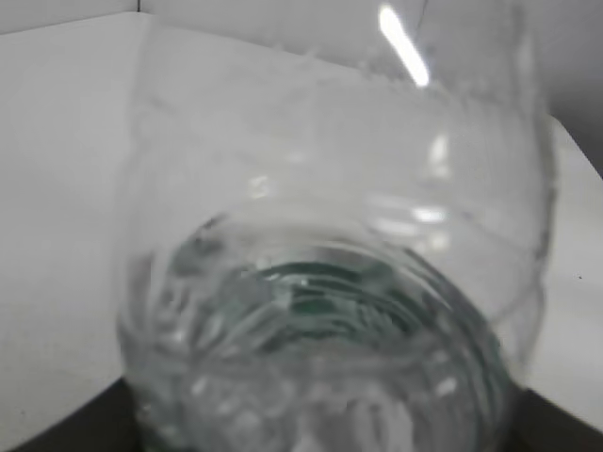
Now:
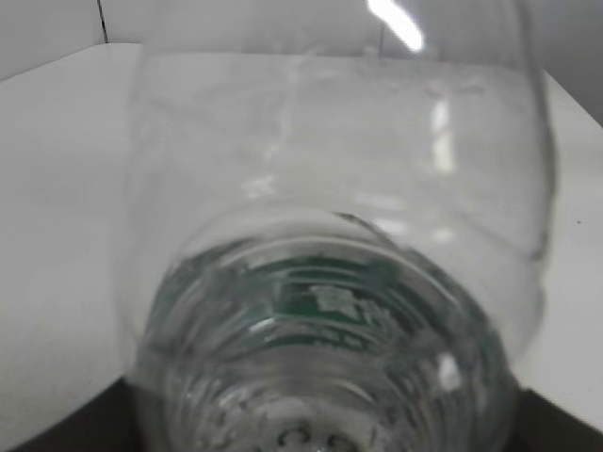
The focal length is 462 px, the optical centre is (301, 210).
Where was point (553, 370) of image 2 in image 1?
hidden
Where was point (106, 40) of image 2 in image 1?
[138, 8]
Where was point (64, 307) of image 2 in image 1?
[72, 266]
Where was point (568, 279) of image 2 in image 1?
[562, 328]
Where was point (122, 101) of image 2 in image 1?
[149, 72]
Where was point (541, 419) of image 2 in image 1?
on the gripper
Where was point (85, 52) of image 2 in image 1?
[116, 16]
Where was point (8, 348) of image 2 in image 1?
[11, 297]
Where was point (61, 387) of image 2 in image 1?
[61, 344]
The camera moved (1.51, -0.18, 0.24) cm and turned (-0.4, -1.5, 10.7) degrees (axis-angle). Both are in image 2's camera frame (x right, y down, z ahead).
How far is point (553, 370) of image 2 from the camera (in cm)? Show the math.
Same point in image 1: hidden, so can't triangulate
Depth by eye ≈ 18.1 cm
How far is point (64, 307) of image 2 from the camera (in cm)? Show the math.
Same point in image 1: (72, 266)
Lens distortion: small
Corrected for the turn = (72, 266) rotated by (0.4, 1.5, -10.7) degrees = (101, 302)
Shift in x = 101 − 64 = 37 px
Pixels from centre = 101 − 301 = -200 px
Depth = (focal length × move right − pixels from centre × move ahead) ÷ shift = (462 × 1.51 − (-200) × 0.24) ÷ 37 = (697.62 − (-48)) ÷ 37 = 745.62 ÷ 37 = 20.2 cm
